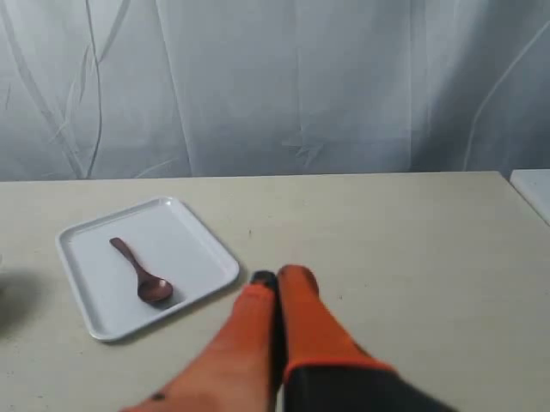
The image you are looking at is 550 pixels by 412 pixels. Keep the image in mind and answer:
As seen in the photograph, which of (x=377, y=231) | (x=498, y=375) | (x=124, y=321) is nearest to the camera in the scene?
(x=498, y=375)

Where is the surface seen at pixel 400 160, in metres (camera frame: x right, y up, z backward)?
(0.262, 0.055, -0.882)

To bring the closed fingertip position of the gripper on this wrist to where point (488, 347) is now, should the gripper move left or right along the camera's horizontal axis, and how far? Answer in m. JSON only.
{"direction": "right", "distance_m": 0.231}

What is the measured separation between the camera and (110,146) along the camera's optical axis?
0.912 meters

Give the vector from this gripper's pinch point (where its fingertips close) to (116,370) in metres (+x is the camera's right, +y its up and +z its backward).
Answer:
(-0.168, -0.160, -0.332)

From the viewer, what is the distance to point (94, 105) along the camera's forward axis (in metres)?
0.866

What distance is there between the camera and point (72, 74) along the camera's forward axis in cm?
83.6

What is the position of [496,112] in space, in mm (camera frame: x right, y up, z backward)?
(426, 143, -819)

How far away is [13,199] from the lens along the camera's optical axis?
0.762 meters

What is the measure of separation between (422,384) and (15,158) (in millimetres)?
921

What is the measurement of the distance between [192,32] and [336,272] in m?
0.501

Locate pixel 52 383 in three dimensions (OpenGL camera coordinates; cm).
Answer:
(-22.8, -20.2, -44.1)

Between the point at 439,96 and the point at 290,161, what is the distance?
0.316 meters

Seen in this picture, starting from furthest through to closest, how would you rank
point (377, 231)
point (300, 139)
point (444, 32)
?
point (300, 139)
point (444, 32)
point (377, 231)

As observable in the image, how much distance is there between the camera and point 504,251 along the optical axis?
59.9cm

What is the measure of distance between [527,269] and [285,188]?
0.388 metres

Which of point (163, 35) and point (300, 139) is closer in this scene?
point (163, 35)

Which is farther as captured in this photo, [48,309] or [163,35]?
[163,35]

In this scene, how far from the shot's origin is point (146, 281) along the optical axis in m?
0.547

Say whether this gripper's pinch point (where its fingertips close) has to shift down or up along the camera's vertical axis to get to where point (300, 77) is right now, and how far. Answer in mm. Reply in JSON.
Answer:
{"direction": "up", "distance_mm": 242}

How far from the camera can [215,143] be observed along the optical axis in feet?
2.903

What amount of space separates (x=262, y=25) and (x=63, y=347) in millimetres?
586

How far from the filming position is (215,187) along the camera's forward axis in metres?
0.779

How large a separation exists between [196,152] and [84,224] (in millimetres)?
295

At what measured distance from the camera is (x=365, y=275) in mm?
564

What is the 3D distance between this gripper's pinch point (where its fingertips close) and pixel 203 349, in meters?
0.389

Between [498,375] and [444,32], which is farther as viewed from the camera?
[444,32]
